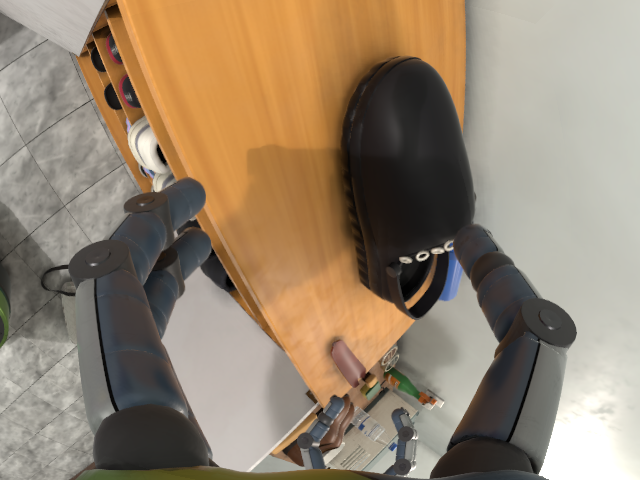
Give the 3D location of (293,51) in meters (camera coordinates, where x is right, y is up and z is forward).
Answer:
(-0.016, 0.116, 0.172)

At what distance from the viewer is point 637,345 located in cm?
31.2

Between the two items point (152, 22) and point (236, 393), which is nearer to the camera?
point (152, 22)

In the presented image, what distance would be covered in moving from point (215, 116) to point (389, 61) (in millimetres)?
131

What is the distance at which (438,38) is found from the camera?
26.1cm

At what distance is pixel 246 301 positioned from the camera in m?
0.561

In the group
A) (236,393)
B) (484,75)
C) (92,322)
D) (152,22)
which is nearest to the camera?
(92,322)

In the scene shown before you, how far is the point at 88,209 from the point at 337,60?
3.582 ft

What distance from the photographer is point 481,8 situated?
26.9 cm

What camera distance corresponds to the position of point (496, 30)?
0.275 meters

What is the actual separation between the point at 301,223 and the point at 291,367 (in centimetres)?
40.2

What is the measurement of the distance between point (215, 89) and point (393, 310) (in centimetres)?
42.1

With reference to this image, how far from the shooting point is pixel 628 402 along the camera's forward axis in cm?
35.6

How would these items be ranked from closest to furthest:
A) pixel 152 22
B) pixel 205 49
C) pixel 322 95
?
pixel 152 22 → pixel 205 49 → pixel 322 95

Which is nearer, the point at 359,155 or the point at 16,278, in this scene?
the point at 359,155

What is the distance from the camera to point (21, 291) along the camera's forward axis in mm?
803

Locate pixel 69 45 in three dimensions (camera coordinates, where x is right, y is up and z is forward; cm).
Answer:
(-57.7, 44.8, 47.7)

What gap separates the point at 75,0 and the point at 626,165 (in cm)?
59.5

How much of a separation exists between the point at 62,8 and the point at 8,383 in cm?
153.2

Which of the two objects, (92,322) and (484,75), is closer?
(92,322)

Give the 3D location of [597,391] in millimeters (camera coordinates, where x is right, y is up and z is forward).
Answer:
(562, -307, 420)

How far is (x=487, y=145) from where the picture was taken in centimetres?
38.8

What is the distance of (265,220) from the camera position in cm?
22.2
